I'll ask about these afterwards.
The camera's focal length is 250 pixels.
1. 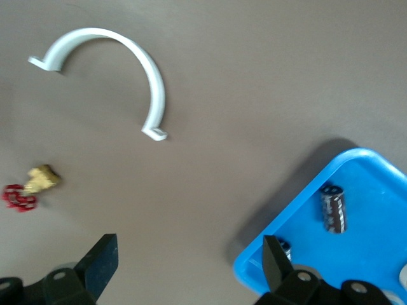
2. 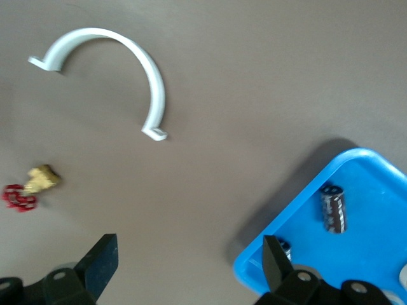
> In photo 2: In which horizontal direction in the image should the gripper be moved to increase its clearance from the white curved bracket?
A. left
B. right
B
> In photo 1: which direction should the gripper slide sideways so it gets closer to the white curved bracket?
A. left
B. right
A
